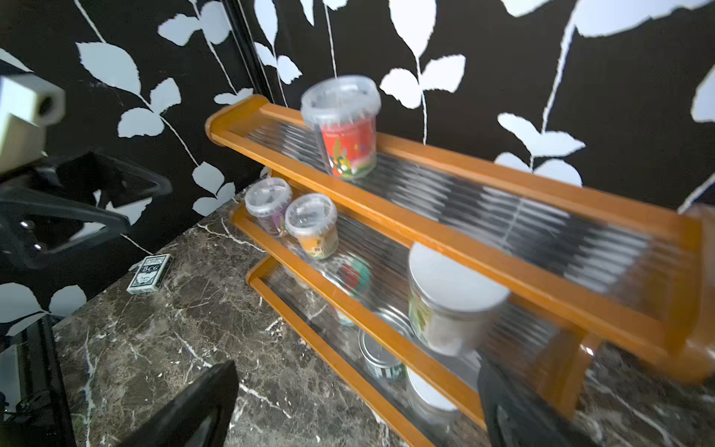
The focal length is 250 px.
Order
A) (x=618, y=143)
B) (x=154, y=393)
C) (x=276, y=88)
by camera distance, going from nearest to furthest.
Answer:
(x=618, y=143), (x=154, y=393), (x=276, y=88)

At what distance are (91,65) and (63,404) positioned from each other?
0.60 m

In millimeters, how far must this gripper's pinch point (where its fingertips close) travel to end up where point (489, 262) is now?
112

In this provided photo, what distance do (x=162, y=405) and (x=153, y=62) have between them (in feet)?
2.19

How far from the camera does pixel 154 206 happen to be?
675 millimetres

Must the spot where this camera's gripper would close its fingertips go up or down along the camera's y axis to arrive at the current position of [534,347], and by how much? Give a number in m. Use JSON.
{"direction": "down", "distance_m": 0.059}

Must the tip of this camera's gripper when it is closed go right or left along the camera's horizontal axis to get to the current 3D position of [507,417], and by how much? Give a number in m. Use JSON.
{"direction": "right", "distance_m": 0.047}

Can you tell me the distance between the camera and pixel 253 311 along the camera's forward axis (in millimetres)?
506

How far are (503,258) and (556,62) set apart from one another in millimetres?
315

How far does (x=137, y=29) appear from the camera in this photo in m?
0.54

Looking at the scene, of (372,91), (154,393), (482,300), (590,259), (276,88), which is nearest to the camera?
(590,259)

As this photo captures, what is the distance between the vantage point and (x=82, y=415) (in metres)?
0.43

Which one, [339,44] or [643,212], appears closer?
[643,212]

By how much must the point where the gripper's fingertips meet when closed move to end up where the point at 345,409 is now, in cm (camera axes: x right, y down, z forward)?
(-1.4, 20.0, 28.0)

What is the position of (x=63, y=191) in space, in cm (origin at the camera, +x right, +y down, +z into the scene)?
(-28.8, -3.6, 24.7)

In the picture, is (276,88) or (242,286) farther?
(276,88)

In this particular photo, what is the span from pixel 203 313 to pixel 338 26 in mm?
606

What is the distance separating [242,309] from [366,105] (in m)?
0.46

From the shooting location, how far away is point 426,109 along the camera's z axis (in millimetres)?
474

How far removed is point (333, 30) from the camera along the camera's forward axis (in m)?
0.50

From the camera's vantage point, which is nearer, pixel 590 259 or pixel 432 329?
pixel 590 259

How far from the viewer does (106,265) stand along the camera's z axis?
641mm

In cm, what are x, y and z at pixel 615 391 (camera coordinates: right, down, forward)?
(35.4, 20.4, 33.8)

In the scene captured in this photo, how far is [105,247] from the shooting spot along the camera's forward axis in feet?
2.06

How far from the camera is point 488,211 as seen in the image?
0.20 metres

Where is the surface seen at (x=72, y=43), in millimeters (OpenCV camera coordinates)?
(-542, -334, 481)

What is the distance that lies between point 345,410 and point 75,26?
809 millimetres
